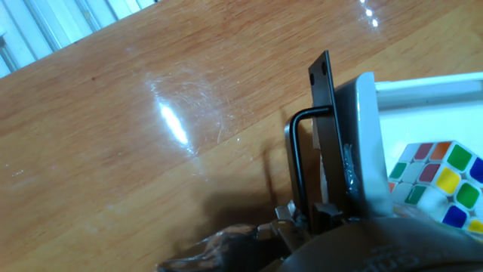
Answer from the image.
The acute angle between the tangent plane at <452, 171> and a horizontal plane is 0 degrees.
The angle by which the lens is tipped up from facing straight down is 8 degrees.
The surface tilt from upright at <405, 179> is 1 degree.
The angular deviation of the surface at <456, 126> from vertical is 89 degrees.
